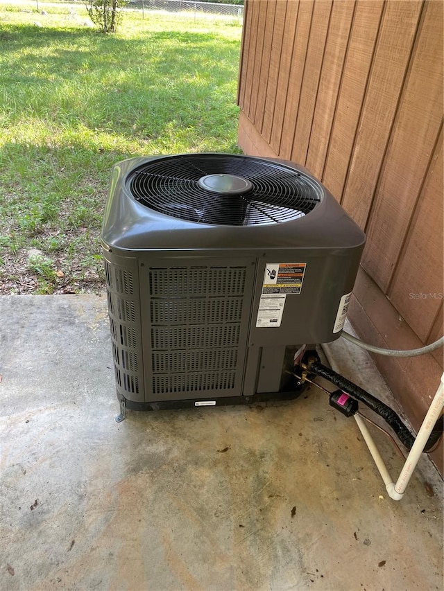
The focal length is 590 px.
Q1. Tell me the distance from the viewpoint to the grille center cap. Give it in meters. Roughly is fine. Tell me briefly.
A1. Looks like 1.9 meters.

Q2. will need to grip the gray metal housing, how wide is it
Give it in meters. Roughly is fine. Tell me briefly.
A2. About 0.7 meters.

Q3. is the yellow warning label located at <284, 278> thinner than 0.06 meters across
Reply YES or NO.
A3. NO

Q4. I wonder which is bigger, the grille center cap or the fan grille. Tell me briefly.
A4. The fan grille wins.

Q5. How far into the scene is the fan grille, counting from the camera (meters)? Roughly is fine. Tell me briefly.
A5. 1.8 meters or so.

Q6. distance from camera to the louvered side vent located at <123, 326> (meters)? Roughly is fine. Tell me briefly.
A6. Depth: 1.8 meters.

